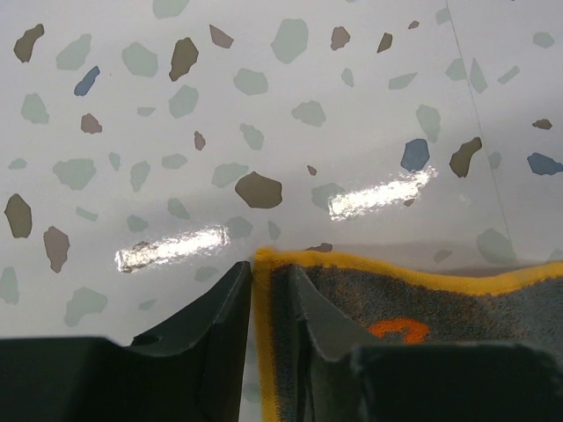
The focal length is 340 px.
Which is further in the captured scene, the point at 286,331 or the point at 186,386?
the point at 286,331

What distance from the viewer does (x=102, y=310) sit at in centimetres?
15.6

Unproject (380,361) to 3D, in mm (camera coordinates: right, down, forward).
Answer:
(11, 17, 39)

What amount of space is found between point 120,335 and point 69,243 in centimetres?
4.8

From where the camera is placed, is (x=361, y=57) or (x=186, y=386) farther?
(x=361, y=57)

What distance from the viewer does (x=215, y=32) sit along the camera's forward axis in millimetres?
156

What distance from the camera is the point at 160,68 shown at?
0.514 feet

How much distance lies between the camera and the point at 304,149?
154mm

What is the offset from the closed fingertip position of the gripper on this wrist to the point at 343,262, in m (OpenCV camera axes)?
(0.033, -0.003, 0.001)

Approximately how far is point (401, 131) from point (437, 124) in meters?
0.016

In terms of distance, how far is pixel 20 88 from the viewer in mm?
159

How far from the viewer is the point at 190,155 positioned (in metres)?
0.155

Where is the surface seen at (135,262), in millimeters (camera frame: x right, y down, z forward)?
(-69, 22, 155)

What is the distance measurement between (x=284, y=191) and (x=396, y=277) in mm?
61

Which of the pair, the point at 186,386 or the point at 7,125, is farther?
the point at 7,125

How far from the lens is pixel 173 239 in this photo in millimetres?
155

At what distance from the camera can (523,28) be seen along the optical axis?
15.1cm

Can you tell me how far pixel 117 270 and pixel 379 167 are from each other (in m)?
0.127

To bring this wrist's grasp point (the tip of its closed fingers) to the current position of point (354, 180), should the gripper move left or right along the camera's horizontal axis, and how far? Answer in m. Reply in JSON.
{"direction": "right", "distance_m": 0.038}

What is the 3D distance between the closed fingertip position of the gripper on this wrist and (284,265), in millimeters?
8

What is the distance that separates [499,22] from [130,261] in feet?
0.649

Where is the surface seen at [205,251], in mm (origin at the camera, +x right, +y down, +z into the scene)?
(-37, 17, 154)

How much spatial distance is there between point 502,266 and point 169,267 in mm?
148

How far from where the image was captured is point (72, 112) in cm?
15.8

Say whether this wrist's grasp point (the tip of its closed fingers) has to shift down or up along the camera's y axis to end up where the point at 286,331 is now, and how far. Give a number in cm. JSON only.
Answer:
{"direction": "down", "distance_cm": 2.7}
